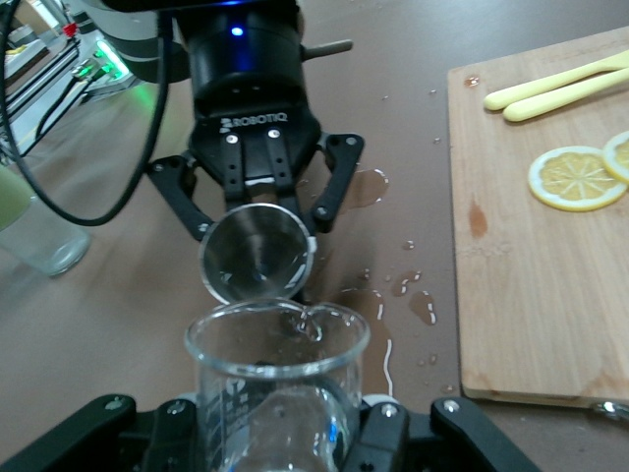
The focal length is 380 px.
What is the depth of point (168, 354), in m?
0.322
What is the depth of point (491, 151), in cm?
30.6
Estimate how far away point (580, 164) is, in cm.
26.4
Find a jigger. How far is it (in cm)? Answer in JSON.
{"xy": [258, 261], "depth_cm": 19.5}
